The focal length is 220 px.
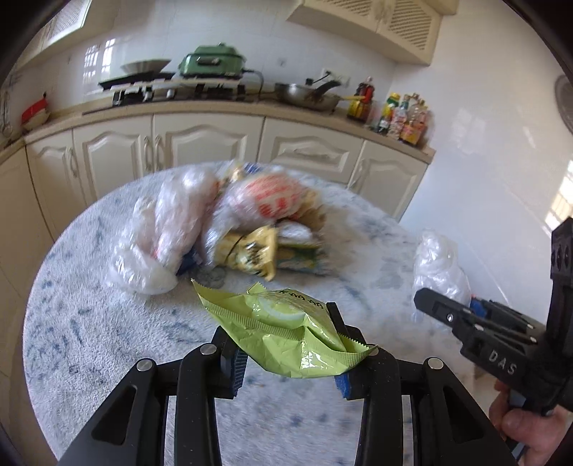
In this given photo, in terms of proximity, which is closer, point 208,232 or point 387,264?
point 208,232

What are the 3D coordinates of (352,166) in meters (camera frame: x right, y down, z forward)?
(0.274, -0.350, 0.873)

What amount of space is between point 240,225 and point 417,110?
1074mm

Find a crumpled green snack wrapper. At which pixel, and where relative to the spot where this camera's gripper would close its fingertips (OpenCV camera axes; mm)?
(283, 330), offset (-1, -7, -55)

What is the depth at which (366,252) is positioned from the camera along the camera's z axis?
1.001 ft

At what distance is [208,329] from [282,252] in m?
0.11

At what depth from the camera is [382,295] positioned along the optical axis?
0.820 ft

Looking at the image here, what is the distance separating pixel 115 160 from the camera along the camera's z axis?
25.11 inches

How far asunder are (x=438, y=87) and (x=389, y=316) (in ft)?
4.02

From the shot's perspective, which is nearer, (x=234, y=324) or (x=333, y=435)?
(x=234, y=324)

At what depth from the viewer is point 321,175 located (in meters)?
0.89

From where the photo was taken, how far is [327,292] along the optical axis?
23.8 cm

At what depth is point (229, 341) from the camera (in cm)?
8.0

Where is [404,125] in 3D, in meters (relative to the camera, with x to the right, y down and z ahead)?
(0.553, -0.587, 0.838)

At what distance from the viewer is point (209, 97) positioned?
0.70 meters

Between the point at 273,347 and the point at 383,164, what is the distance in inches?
39.79

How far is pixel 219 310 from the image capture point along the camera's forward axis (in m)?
0.08

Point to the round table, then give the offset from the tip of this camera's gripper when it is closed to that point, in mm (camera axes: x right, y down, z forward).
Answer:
(107, 341), offset (-138, 35, -9)

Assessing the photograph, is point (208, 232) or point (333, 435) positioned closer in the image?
point (333, 435)
